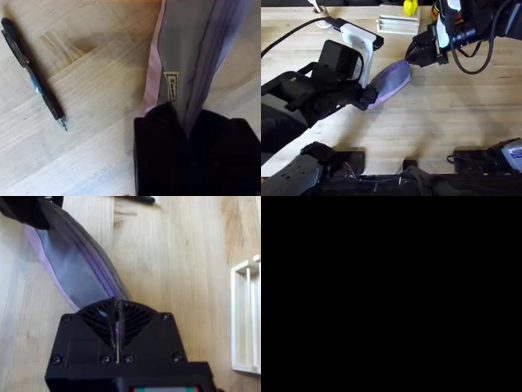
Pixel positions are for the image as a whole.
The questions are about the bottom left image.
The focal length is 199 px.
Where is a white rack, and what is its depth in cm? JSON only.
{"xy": [258, 314], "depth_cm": 33.8}
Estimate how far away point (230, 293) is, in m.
0.377
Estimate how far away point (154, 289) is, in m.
0.352
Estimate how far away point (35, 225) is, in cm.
24.9
